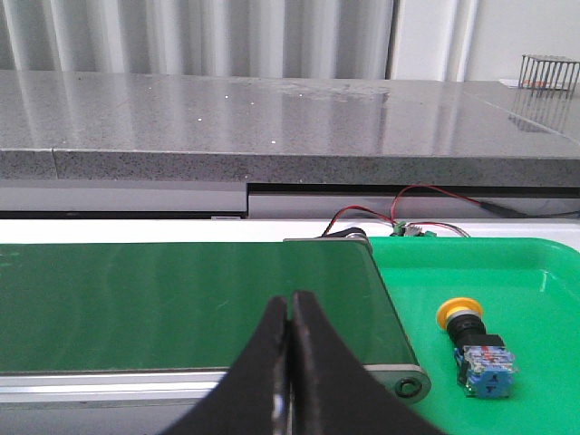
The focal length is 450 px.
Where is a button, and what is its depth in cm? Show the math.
Pixel: (475, 343)
Edges: (461, 297), (495, 398)
Apparent span = sqrt((495 - 461)^2 + (398 - 297)^2) = 107 px
Physical span ≈ 8.0 cm
Distance = focal length * physical span / apparent span = 450 * 8.0 / 107 = 33.6 cm
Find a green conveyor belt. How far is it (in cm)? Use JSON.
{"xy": [181, 299], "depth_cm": 31.9}
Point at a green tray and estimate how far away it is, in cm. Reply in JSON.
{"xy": [544, 271], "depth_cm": 47.8}
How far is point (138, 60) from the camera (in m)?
1.104
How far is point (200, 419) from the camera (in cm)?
6.3
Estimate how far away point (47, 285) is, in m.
0.332
